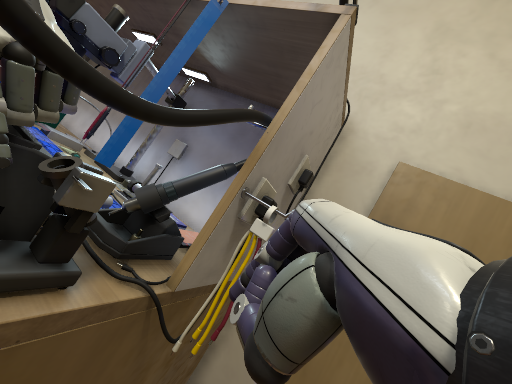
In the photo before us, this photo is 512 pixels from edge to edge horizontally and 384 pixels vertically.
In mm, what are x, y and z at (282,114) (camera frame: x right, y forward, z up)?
(43, 339, 125)

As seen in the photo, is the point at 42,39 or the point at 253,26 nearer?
the point at 42,39

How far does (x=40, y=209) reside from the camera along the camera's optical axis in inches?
8.29

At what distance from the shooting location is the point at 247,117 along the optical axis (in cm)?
30.6

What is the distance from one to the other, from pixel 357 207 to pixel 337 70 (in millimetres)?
363

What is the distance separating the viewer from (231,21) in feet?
1.706

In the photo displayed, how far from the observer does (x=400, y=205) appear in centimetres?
55.0

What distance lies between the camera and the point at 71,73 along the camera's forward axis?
0.447ft

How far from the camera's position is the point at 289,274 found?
0.082m

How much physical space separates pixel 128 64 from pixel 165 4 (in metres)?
0.213

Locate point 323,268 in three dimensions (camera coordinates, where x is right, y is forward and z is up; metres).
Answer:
(0.025, 0.077, -0.028)

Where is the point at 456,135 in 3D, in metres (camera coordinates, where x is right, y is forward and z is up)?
(0.551, 0.577, 0.155)

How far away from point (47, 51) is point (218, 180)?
28.3 cm

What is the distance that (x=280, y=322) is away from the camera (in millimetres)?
77

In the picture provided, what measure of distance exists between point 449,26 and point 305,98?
72.7 cm

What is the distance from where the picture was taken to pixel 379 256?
61 millimetres

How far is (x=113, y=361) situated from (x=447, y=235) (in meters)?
0.689

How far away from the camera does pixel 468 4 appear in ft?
2.229

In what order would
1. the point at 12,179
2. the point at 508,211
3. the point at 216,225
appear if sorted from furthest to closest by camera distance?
the point at 508,211 > the point at 216,225 > the point at 12,179

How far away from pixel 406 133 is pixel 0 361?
2.764 ft

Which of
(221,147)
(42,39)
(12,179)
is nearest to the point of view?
(42,39)

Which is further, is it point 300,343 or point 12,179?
point 12,179

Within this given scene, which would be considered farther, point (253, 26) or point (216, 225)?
point (253, 26)
